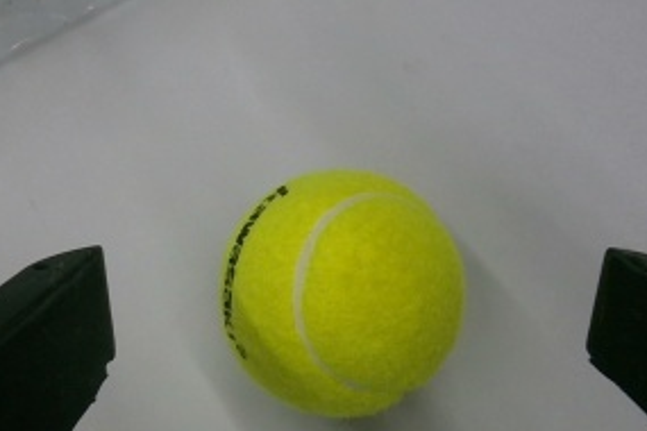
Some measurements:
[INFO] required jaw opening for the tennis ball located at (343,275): 5.8 cm.
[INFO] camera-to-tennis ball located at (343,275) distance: 10.7 cm.
